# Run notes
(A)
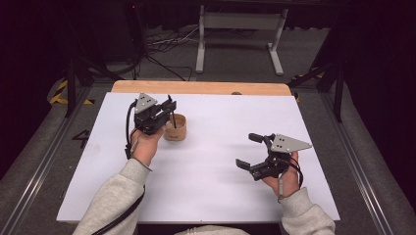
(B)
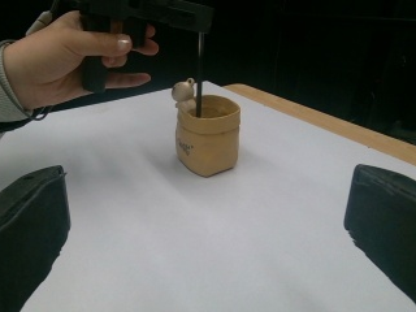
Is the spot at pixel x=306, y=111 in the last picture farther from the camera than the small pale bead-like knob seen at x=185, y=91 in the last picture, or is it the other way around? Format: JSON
{"answer": "spot at pixel x=306, y=111 in the last picture"}

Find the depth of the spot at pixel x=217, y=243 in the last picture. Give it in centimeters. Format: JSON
{"answer_cm": 25.5}

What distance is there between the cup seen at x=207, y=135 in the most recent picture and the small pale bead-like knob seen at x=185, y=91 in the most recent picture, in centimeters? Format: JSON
{"answer_cm": 5.9}

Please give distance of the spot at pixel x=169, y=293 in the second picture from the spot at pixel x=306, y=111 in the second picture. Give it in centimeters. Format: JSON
{"answer_cm": 46.6}

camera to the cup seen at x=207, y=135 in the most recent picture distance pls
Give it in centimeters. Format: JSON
{"answer_cm": 31.3}

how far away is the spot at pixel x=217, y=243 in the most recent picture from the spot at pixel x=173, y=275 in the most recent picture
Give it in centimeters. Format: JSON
{"answer_cm": 5.0}

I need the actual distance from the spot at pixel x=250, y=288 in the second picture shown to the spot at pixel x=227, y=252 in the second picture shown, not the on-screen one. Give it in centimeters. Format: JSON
{"answer_cm": 3.6}

